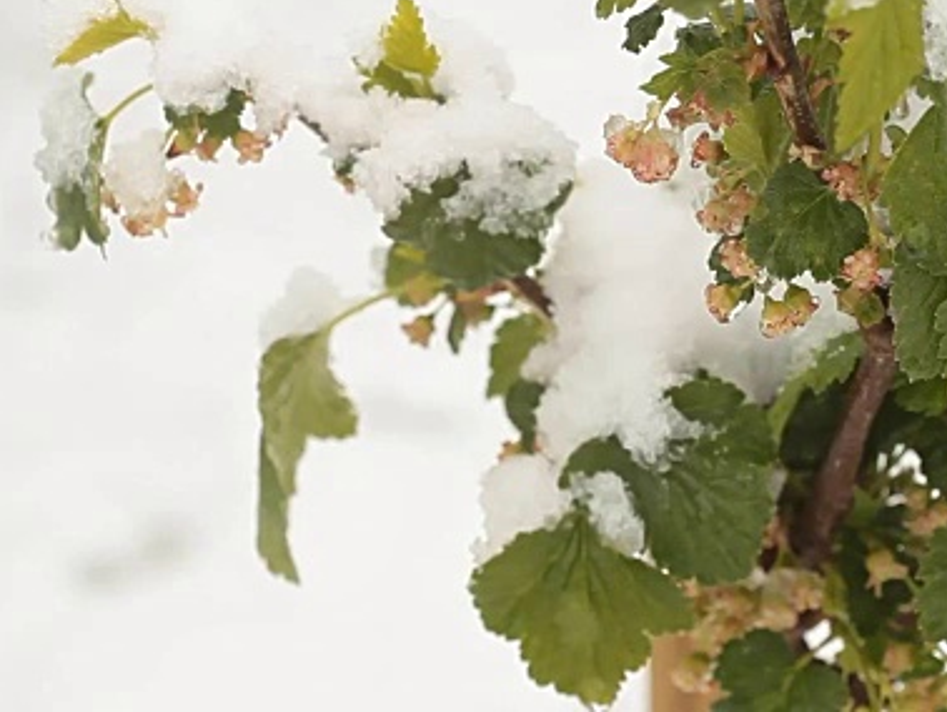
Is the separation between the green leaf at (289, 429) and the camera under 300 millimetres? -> No
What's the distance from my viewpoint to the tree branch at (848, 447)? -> Approximately 25.7 inches
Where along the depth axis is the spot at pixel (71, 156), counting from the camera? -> Approximately 25.1 inches
